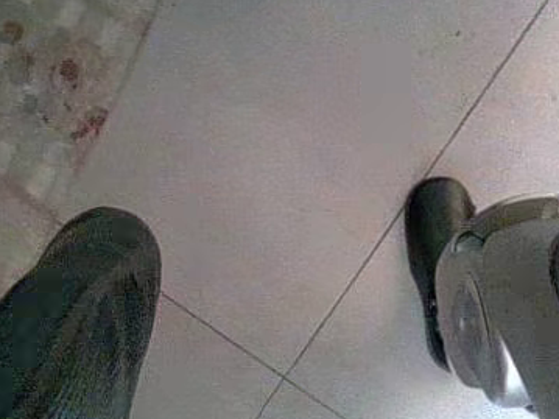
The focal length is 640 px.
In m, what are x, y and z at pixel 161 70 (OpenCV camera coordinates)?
(-0.120, -0.142, 0.649)

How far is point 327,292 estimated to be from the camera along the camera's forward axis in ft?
2.141

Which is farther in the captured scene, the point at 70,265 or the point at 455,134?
the point at 455,134

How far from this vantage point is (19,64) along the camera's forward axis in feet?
2.220

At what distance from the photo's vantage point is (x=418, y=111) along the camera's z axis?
1.985ft

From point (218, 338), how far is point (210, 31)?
0.321m

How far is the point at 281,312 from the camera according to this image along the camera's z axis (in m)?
0.665

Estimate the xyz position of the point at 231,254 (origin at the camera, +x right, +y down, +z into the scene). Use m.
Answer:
(-0.050, 0.047, 0.667)

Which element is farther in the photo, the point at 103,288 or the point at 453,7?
the point at 453,7

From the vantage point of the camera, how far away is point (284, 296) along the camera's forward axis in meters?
0.662

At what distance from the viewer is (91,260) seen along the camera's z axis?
0.273 feet

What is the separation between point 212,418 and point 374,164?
333 millimetres

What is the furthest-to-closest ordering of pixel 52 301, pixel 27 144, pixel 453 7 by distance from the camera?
pixel 27 144
pixel 453 7
pixel 52 301

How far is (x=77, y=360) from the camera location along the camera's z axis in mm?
69

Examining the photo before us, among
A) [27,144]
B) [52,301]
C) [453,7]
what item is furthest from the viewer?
[27,144]

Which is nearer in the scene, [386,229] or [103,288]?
[103,288]

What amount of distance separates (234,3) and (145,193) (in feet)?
0.709

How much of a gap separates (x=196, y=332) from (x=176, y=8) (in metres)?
0.339

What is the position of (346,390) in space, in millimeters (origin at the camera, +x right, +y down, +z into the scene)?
(72, 193, 668)

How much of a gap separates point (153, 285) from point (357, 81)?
1.760 feet

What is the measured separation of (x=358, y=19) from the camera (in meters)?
0.601

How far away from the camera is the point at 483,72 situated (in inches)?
23.10

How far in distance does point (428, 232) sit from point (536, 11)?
0.751 feet
